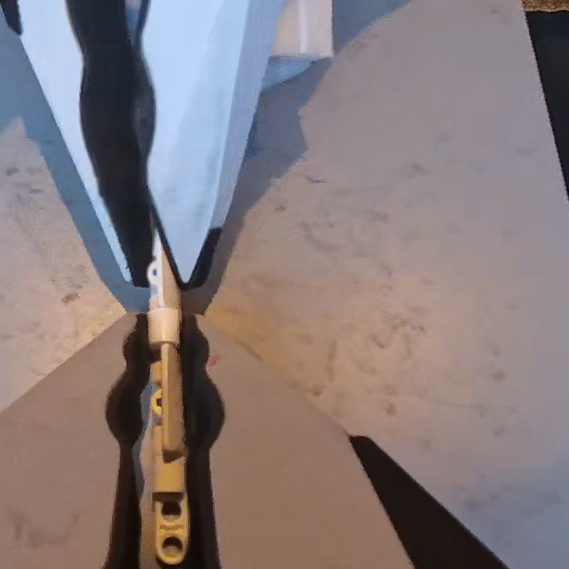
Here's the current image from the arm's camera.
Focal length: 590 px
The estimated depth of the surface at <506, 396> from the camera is 6.7 inches.
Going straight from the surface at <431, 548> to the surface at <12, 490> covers 2.3 inches.
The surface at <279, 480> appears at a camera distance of 3.3 inches.
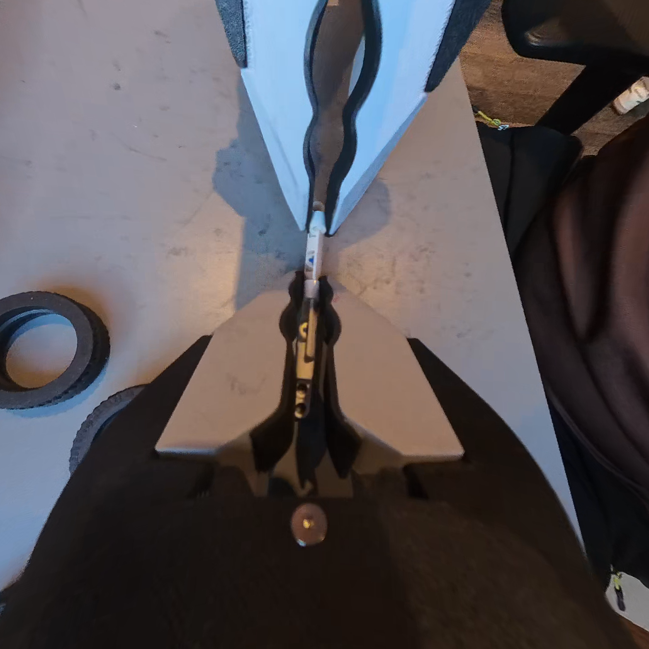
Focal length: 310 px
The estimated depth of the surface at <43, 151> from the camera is 5.2 inches.
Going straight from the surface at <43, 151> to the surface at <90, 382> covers 4.3 inches.
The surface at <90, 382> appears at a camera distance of 4.8 inches.
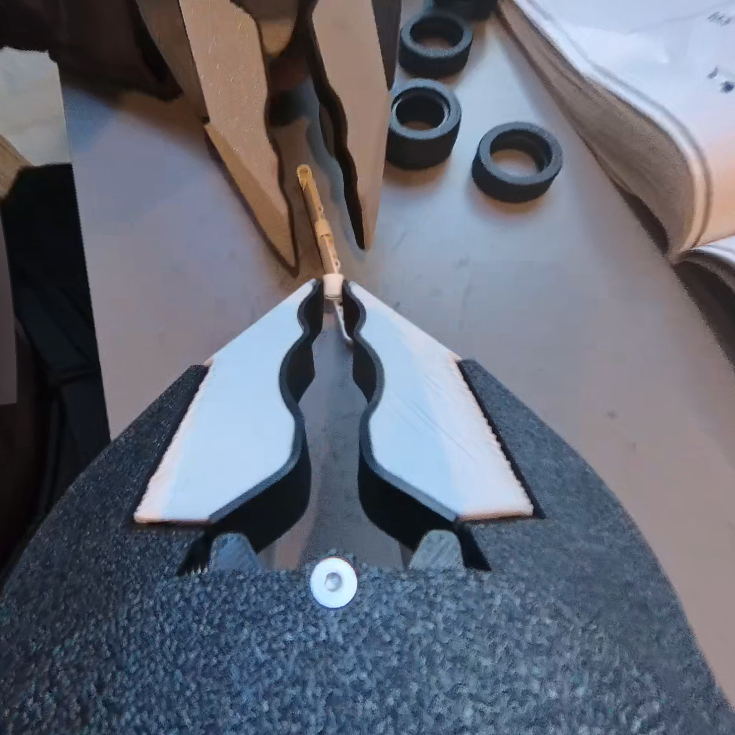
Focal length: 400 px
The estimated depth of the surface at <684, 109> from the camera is 7.1 inches.
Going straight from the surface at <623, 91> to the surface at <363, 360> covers 7.9 inches.
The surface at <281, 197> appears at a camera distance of 6.0 inches.
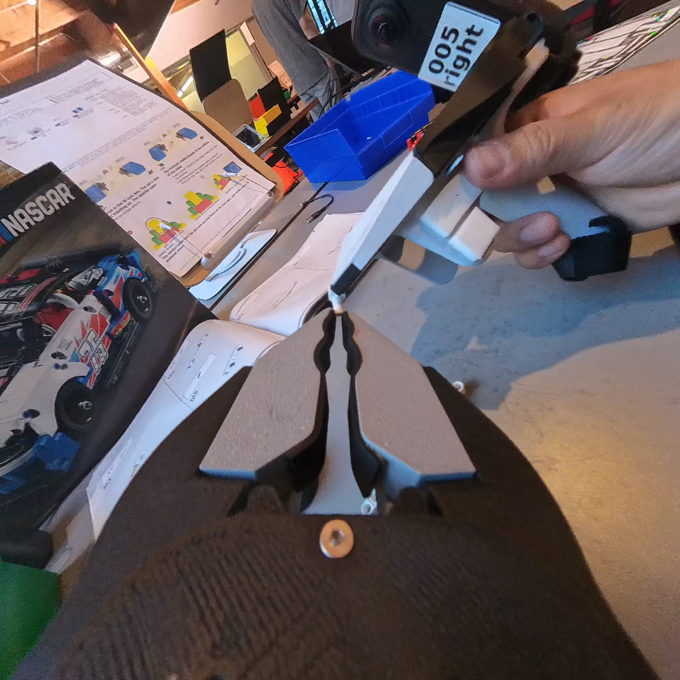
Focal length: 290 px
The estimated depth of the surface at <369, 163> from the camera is 21.6 inches.
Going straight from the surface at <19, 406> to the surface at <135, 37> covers 292.8 inches.
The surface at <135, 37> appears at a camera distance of 187.5 inches.
